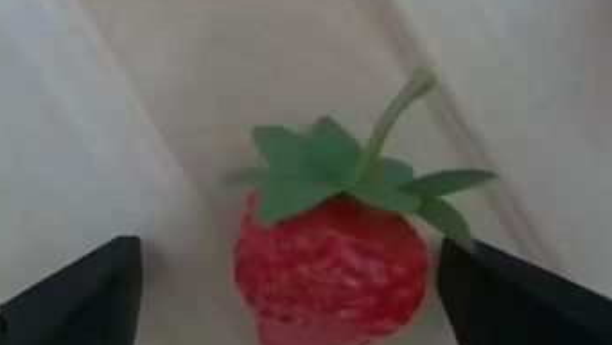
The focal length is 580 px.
[INFO] the small strawberry near (323, 272) left-right offset: 0.2 cm to the right
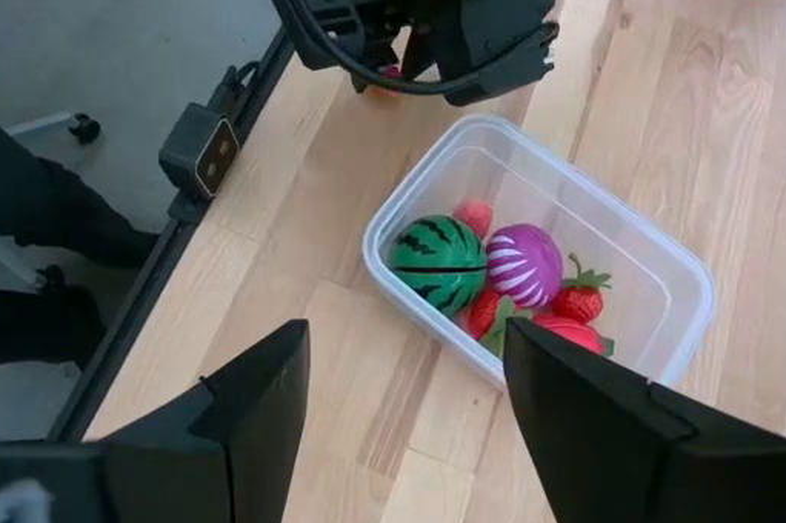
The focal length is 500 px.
[INFO] the watermelon ball near (436, 263) left-right offset: 3.3 cm to the right
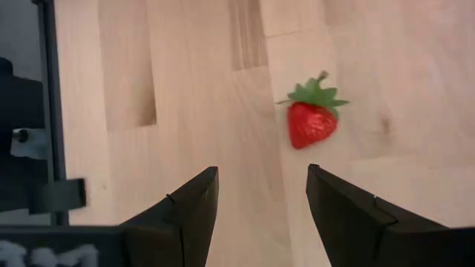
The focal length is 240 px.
[INFO] the toy strawberry near (312, 122) left-right offset: 3.4 cm to the right
